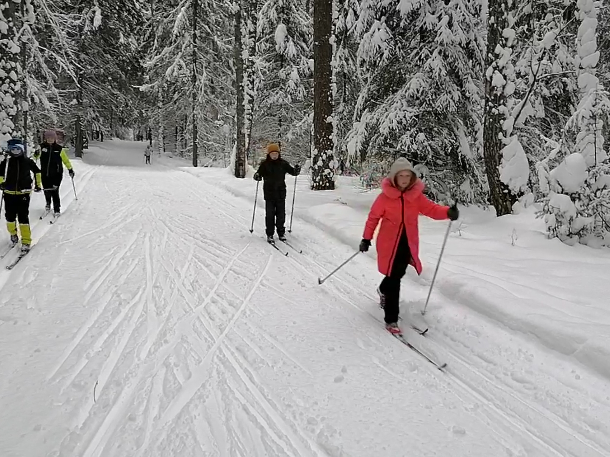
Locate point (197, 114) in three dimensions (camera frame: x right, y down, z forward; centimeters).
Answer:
(-645, -692, 3055)

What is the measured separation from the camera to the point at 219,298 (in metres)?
6.04

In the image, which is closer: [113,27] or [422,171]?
[422,171]

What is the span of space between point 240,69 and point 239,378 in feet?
67.6

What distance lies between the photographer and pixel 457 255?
747cm

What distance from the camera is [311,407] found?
3612 mm

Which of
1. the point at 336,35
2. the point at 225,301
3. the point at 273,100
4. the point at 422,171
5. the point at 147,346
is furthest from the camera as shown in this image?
the point at 273,100

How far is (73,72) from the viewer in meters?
23.9

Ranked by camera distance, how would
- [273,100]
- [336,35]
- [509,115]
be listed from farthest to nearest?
1. [273,100]
2. [336,35]
3. [509,115]

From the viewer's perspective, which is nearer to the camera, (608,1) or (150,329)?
(150,329)

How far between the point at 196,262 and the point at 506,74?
21.0 ft

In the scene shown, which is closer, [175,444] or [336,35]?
[175,444]

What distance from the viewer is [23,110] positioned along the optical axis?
18.7 m

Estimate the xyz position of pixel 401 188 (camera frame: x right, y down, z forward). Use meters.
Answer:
(1.04, -0.43, 5.22)

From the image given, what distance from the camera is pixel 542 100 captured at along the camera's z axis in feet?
33.4

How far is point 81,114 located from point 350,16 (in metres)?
22.5

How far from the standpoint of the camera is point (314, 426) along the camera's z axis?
339cm

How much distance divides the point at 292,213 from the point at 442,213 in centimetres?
467

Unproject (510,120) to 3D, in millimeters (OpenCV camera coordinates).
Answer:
(3762, -1978, 8807)

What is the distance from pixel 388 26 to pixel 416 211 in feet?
24.6

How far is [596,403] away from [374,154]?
8.49 meters

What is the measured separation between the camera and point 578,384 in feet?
12.5

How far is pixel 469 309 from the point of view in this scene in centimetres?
552
